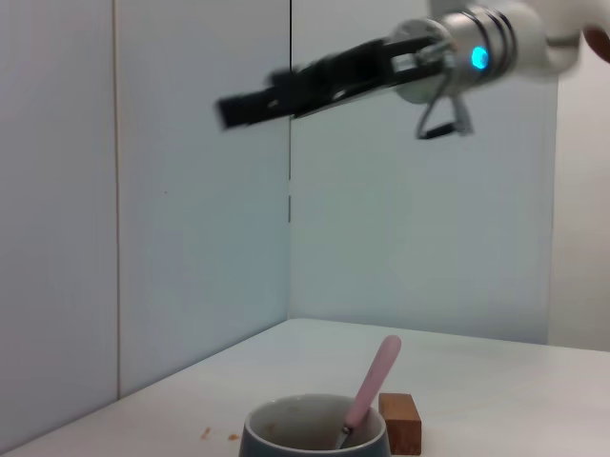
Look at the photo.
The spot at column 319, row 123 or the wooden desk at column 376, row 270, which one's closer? I don't see the wooden desk anywhere in the frame.
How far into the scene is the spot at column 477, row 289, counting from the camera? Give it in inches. Its depth is about 34.4 inches.
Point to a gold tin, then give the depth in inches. I can't see the gold tin here.
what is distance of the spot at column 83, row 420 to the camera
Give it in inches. The camera is 21.7 inches from the spot at column 83, row 420.
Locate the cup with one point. column 315, row 437
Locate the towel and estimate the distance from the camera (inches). The camera can't see the towel from here.
